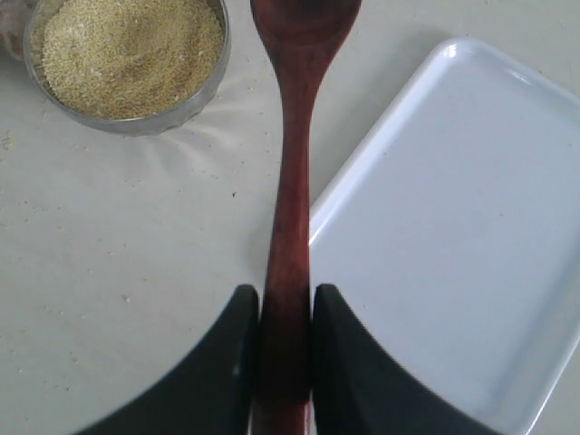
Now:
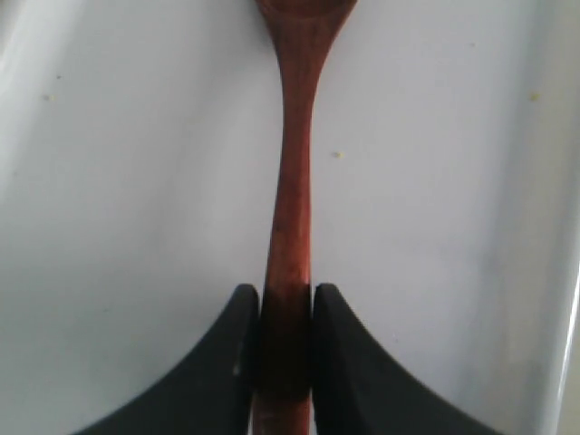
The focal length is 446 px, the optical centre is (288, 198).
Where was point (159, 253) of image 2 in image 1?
[414, 236]
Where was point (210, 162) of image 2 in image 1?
[444, 207]
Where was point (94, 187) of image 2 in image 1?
[394, 201]
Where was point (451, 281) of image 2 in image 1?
[540, 294]
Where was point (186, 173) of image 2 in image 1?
[433, 208]
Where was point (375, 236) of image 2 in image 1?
[510, 262]
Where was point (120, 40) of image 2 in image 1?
[419, 145]
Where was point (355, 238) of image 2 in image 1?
[500, 260]
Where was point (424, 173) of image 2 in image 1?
[540, 243]
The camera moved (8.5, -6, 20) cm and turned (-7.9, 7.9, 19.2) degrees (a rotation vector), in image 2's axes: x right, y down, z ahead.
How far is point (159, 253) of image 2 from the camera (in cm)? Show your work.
Same point in image 1: (414, 236)
Lens distortion: small
With the camera's turn undone = (414, 236) rotated by (7.9, -7.9, -19.2) degrees = (346, 143)
Disparity in x = 346 − 159 = 187 px
Pixels from centre = 346 − 288 = 58 px
Depth = (focal length × move right − pixels from centre × move ahead) ÷ disparity = (446 × 8.5 − 58 × 20) ÷ 187 = (3791 − 1160) ÷ 187 = 2631 ÷ 187 = 14.1 cm
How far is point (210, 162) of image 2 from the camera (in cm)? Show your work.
Same point in image 1: (444, 207)
Lens distortion: small
With the camera's turn undone = (444, 207) rotated by (7.9, -7.9, -19.2) degrees = (365, 106)
Disparity in x = 365 − 210 = 155 px
Pixels from centre = 365 − 288 = 77 px
Depth = (focal length × move right − pixels from centre × move ahead) ÷ disparity = (446 × 8.5 − 77 × 20) ÷ 155 = (3791 − 1540) ÷ 155 = 2251 ÷ 155 = 14.5 cm
